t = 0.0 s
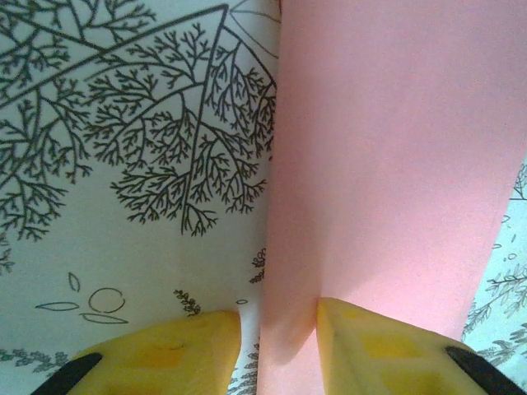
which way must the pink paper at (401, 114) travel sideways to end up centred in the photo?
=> left
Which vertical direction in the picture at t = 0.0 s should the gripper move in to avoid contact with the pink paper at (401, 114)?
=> down
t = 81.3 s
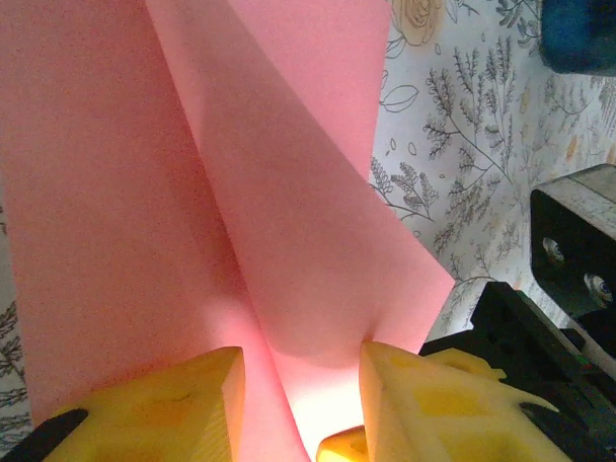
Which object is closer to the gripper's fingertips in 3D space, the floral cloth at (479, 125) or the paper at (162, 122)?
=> paper
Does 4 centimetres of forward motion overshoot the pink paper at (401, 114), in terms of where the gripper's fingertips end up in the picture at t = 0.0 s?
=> yes
